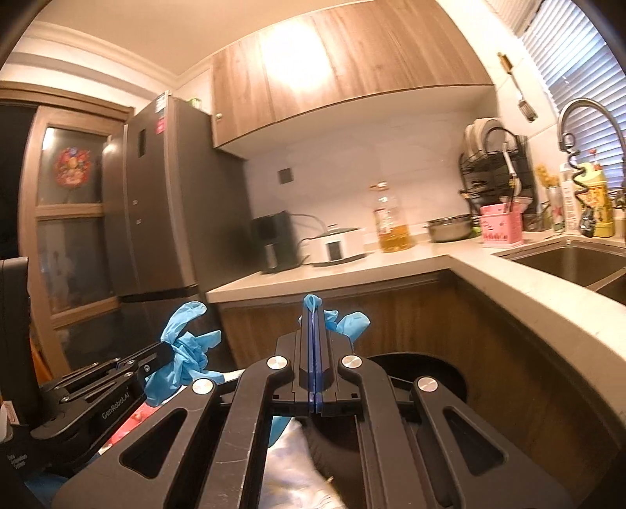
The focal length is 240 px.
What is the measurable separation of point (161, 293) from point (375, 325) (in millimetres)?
911

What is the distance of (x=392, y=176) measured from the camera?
125.8 cm

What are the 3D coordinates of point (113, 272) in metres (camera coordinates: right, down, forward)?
(-1.164, 0.096, 1.068)

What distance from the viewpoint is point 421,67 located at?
0.808m

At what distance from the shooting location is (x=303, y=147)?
1.374 metres

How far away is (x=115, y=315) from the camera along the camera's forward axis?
1099mm

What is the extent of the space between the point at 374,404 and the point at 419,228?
132.7 cm

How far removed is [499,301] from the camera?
1.124ft

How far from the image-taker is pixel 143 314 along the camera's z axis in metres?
1.002

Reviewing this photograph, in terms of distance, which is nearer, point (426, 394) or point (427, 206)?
point (426, 394)

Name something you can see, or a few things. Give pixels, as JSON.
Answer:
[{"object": "round black bin", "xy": [438, 376]}]

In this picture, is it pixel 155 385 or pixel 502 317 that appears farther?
pixel 502 317

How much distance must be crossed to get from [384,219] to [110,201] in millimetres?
1502

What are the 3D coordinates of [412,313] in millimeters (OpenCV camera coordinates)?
(354, 202, 786)

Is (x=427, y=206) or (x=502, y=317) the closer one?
(x=502, y=317)

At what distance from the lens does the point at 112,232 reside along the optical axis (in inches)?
40.34

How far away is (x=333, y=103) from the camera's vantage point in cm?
95.4

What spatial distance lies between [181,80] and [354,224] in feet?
6.585
